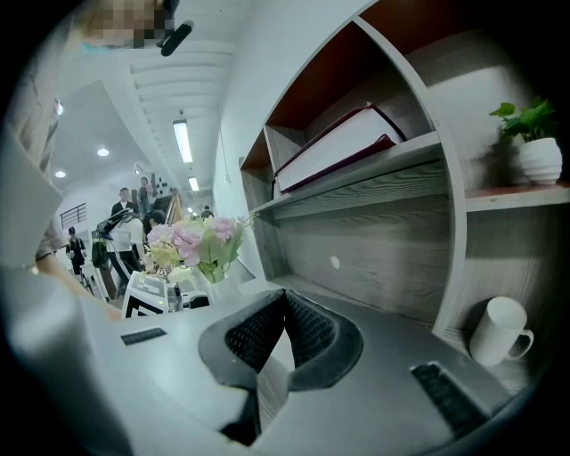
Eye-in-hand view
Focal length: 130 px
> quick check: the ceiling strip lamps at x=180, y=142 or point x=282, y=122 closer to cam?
Point x=282, y=122
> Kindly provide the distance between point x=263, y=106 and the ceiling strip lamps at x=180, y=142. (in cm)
Roughly 189.0 centimeters
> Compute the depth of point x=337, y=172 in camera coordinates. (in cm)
Roughly 17.8 centimeters
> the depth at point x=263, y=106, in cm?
Roughly 56.7 centimeters
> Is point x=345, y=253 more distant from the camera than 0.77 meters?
No
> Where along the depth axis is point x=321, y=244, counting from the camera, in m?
Roughly 0.431 meters
